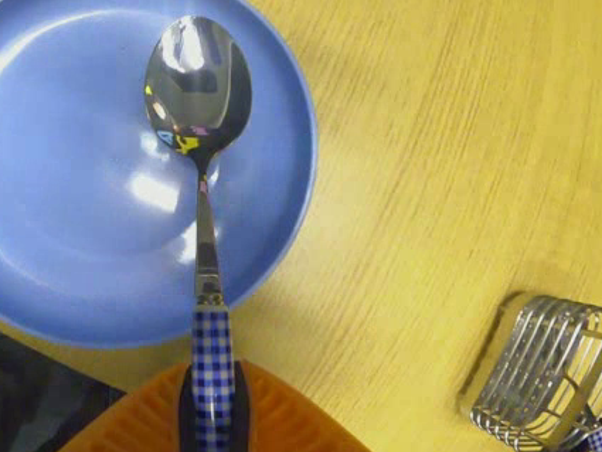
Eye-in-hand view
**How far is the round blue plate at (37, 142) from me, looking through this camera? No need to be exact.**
20 cm.

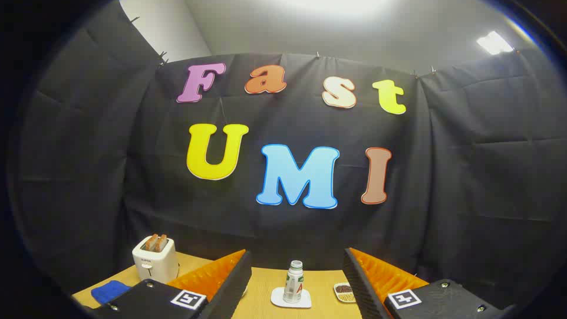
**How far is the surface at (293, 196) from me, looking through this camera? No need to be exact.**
78 cm.

